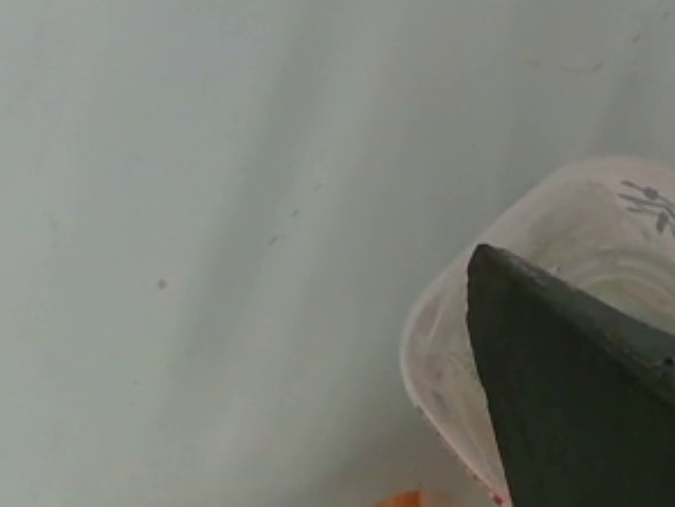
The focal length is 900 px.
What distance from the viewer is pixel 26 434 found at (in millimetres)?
420

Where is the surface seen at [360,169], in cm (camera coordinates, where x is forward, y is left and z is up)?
(40.7, -0.9, 3.8)

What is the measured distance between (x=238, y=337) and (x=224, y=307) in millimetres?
15

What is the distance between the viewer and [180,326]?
1.354 ft

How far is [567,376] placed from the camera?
0.374 ft

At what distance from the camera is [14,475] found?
0.417 metres

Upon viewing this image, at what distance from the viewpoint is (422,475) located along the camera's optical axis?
1.217 feet

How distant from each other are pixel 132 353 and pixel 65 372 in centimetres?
3.6

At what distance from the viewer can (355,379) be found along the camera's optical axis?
0.386 meters

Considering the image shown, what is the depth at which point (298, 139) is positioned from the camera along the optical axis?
41.8 cm

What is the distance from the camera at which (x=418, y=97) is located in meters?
0.408

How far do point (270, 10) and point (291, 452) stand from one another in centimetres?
21.0

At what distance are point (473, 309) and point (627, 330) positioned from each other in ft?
0.141

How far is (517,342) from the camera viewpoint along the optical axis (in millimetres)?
132

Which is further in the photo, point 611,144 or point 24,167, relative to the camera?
point 24,167

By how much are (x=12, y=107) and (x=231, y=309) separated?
176 millimetres

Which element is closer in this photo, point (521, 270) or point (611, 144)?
point (521, 270)

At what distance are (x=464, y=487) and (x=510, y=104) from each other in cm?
15.8

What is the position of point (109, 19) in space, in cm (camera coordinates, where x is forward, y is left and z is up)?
(46.4, 12.2, 12.5)

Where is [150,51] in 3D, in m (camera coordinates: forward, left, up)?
(0.452, 0.096, 0.104)

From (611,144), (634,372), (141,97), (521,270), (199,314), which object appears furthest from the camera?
(141,97)

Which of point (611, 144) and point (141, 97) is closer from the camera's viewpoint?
point (611, 144)

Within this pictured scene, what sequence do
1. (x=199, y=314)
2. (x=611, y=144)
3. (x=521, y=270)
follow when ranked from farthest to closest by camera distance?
(x=199, y=314) > (x=611, y=144) > (x=521, y=270)
